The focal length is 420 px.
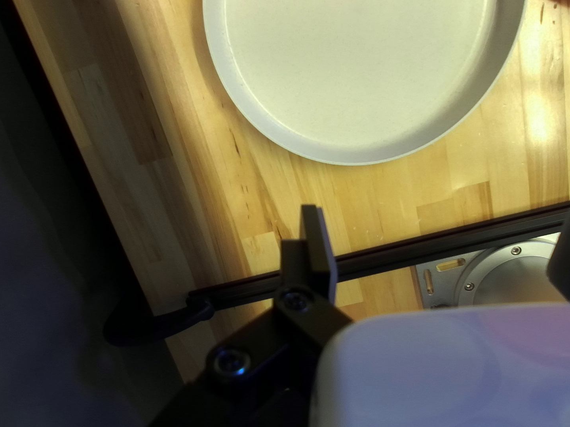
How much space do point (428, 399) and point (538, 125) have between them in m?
0.396

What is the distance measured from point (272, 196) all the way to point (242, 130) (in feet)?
0.223

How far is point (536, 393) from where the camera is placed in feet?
0.213

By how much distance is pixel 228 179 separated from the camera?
0.401m

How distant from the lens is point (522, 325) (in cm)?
7.7

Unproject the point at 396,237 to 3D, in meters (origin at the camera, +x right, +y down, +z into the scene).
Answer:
(0.110, 0.024, 0.423)

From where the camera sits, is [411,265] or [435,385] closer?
[435,385]

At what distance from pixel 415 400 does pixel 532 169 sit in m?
0.400

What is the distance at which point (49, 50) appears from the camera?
1.182 ft

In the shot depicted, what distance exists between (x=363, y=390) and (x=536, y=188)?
0.410 metres

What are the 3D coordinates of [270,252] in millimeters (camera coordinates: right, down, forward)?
(-15, 40, 427)

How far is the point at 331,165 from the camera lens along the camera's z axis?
39.7 centimetres

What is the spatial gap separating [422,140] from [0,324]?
0.401 metres

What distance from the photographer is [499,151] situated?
39.5 centimetres

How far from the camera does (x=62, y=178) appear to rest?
1.525ft

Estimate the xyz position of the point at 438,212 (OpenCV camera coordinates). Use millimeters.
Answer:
(147, -1, 414)

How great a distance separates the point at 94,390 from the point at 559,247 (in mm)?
435

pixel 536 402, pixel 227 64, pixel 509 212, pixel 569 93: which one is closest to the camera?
pixel 536 402

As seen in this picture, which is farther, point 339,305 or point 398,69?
point 339,305

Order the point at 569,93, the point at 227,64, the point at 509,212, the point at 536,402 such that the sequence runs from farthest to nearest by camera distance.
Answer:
the point at 509,212 > the point at 569,93 > the point at 227,64 > the point at 536,402

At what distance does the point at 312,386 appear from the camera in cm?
10.3

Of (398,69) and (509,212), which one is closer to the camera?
(398,69)

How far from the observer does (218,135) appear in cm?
38.7
